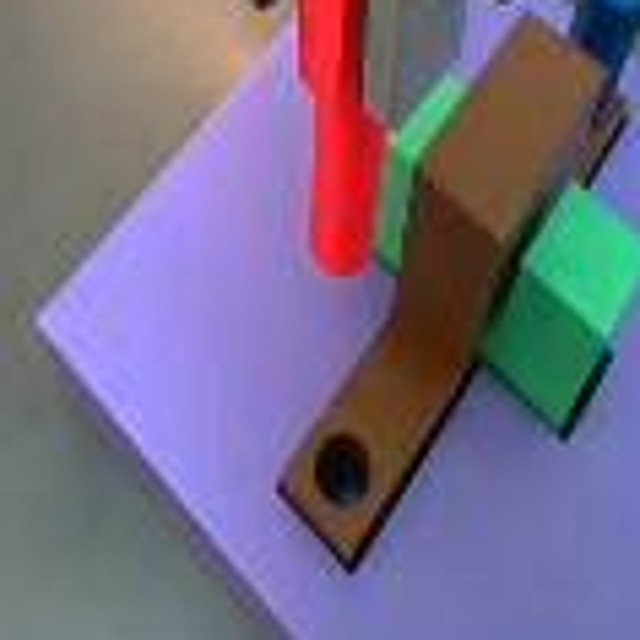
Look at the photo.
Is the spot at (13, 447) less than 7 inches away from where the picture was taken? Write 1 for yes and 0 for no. 0
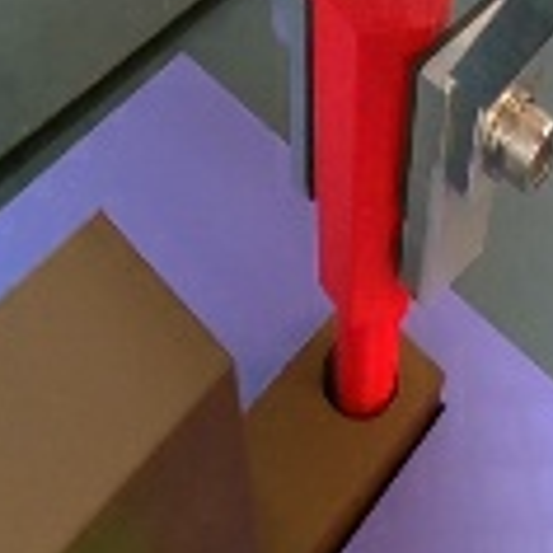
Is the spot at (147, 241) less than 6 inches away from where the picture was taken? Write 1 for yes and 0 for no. 0
